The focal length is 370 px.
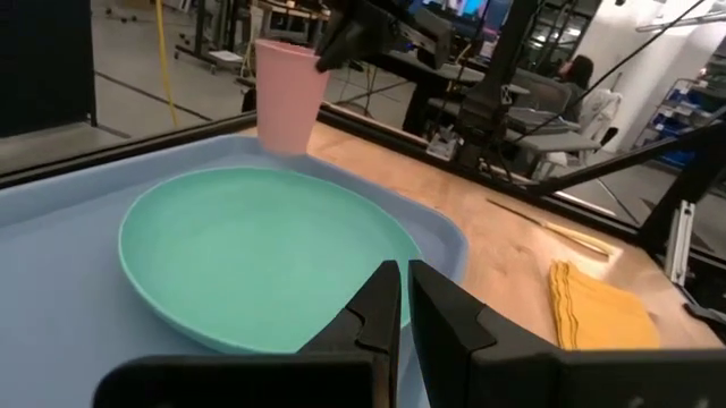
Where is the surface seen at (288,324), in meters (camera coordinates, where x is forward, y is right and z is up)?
(0.284, -0.060, -0.090)

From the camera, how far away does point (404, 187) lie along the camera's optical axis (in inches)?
24.87

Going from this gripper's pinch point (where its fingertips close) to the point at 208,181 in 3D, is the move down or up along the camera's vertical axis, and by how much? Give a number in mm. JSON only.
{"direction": "up", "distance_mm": 47}

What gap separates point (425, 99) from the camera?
1.217m

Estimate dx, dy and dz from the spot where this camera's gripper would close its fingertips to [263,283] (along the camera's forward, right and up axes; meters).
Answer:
(0.205, -0.098, -0.046)

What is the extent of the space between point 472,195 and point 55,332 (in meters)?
0.626

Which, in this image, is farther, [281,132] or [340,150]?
[340,150]

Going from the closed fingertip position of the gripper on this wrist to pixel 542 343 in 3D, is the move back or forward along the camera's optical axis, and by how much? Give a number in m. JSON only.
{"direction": "back", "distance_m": 0.049}

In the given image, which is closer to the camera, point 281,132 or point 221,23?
point 281,132

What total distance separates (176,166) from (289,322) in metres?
0.265

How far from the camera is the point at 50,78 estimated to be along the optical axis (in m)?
2.060

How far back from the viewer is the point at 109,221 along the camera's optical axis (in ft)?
1.088

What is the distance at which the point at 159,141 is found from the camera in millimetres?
456

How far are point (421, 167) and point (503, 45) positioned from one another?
0.871 ft

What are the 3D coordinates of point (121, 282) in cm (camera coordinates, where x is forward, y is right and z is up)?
(27.8, -18.7, -5.7)

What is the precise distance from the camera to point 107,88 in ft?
9.398

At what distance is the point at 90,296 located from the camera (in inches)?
10.21

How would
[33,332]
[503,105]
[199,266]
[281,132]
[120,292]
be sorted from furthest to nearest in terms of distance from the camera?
[503,105] → [281,132] → [199,266] → [120,292] → [33,332]

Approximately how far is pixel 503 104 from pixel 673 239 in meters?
0.404

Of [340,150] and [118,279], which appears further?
[340,150]

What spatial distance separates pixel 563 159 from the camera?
222.1 centimetres

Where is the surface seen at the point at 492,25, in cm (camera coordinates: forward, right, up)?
(151.1, 52.5, 76.0)

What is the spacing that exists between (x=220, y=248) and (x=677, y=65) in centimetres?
625.9

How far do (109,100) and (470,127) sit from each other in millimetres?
2970

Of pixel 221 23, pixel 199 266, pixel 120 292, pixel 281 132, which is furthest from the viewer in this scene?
pixel 221 23

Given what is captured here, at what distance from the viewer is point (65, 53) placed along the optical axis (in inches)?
82.60

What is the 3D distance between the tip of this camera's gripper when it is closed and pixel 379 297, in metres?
0.031
